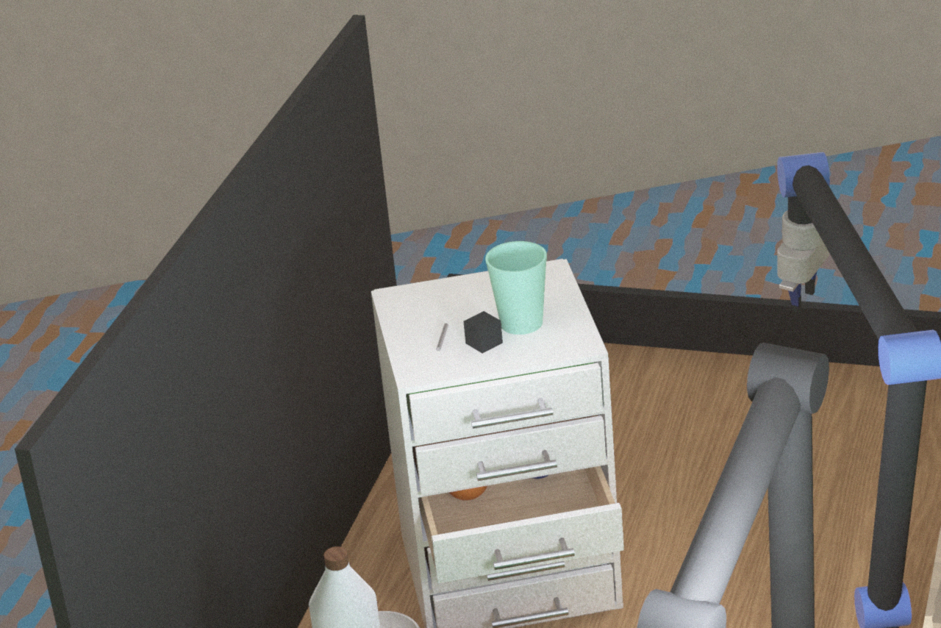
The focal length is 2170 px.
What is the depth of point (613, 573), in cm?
310.1
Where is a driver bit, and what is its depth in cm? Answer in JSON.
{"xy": [442, 337], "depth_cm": 295.4}
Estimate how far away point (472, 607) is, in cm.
305.9
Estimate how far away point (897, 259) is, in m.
5.618
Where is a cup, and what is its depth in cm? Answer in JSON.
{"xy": [518, 284], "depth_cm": 290.1}
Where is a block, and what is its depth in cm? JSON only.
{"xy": [483, 332], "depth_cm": 290.7}
